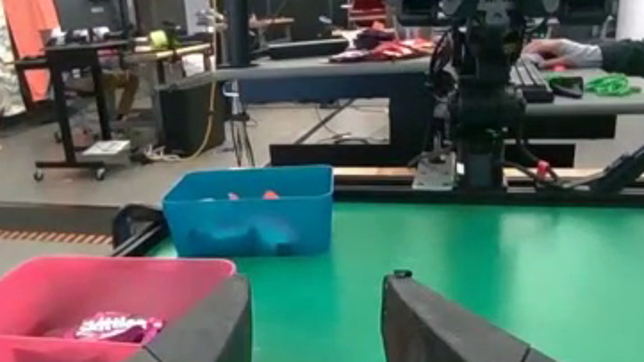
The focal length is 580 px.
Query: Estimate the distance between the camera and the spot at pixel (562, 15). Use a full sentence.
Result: The range from the camera to the spot at pixel (562, 15) is 551 mm.
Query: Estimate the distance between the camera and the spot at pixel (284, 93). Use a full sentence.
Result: The range from the camera to the spot at pixel (284, 93) is 1120 mm.
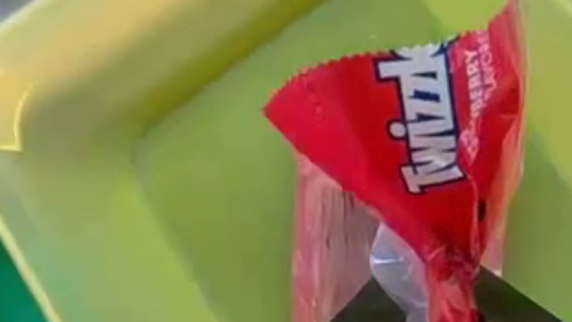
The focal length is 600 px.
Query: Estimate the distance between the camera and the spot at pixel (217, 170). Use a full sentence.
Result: The range from the camera to the spot at pixel (217, 170) is 198 mm.
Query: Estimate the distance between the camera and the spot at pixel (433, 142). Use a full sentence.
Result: The range from the camera to the spot at pixel (433, 142) is 78 mm.
